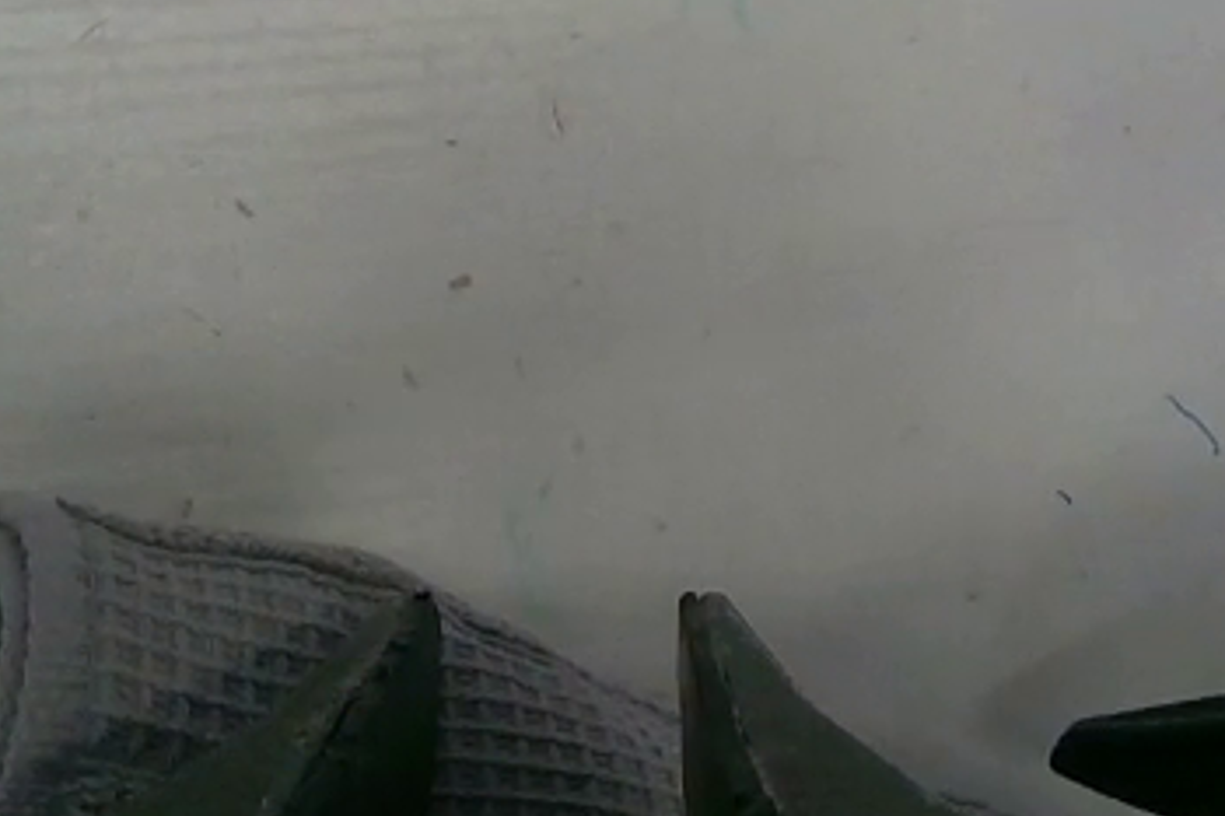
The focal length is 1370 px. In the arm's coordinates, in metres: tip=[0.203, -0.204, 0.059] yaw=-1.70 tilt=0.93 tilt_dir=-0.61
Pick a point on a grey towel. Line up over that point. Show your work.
Grey towel: at (64, 649)
Where the gripper would land: (376, 547)
Offset right in the image ≈ -0.047 m
Offset up in the image ≈ -0.002 m
Image right, in the arm's axes = (cos(yaw), sin(yaw)) = (cos(-1.70), sin(-1.70)) = (-0.129, -0.992)
Image up, in the arm's axes = (-sin(yaw), cos(yaw)) = (0.992, -0.129)
Move = offset right · image right + offset up · image up = -0.047 · (-0.129, -0.992) + (-0.002) · (0.992, -0.129) = (0.004, 0.047) m
New position = tip + move = (0.203, -0.204) + (0.004, 0.047) = (0.207, -0.157) m
Length of the move = √(0.004² + 0.047²) = 0.047 m
Lined up to begin with (within 0.02 m)? 0.047 ≥ 0.02, so no
